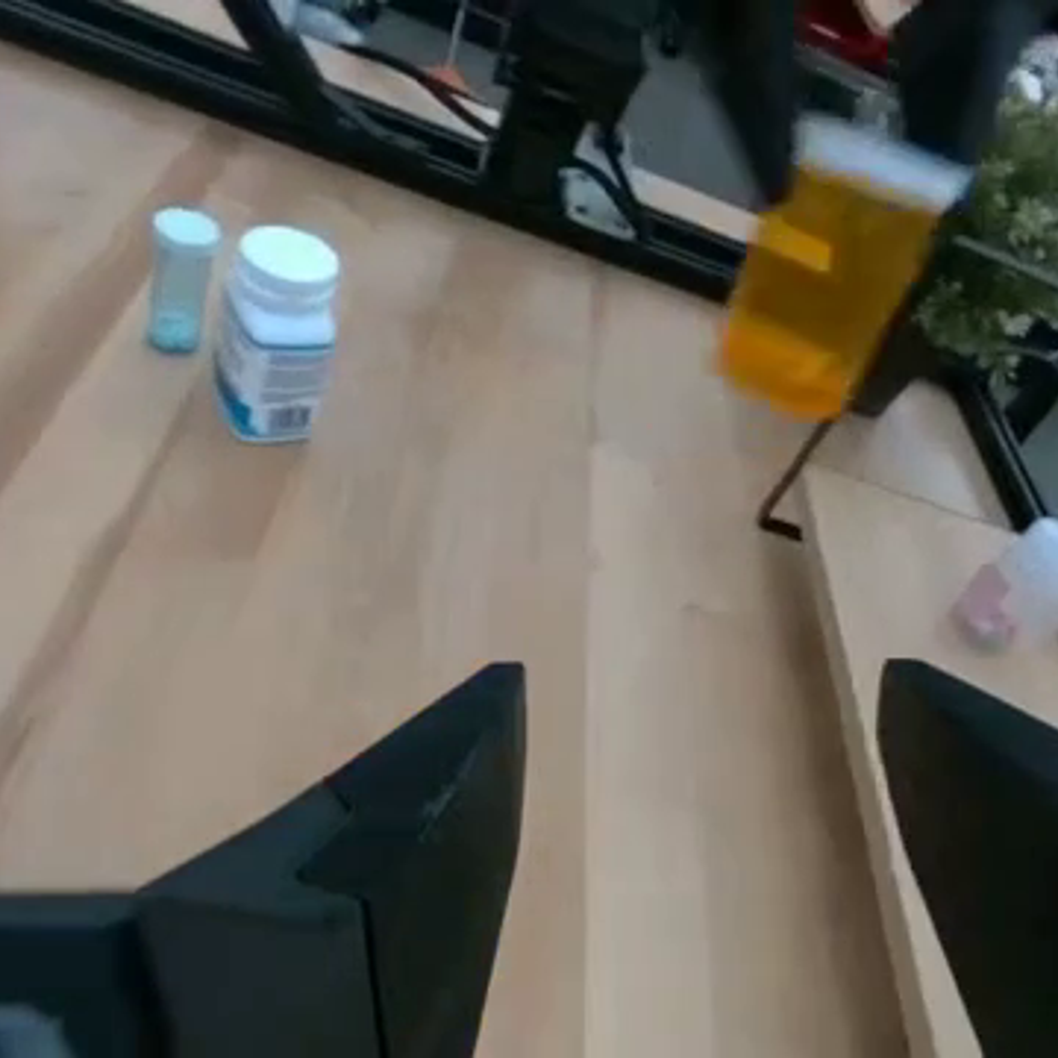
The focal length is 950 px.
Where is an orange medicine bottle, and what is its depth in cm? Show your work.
Pixel: (844, 239)
Opposite edges: (783, 410), (889, 139)
Apparent size = √((889 - 783)² + (410 - 139)²) = 291 px
Physical size ≈ 6.9 cm
Depth = focal length × physical size / apparent size = 950 × 6.9 / 291 = 22.5 cm
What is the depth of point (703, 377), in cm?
60.9
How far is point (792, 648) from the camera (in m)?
0.461
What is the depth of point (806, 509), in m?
0.475
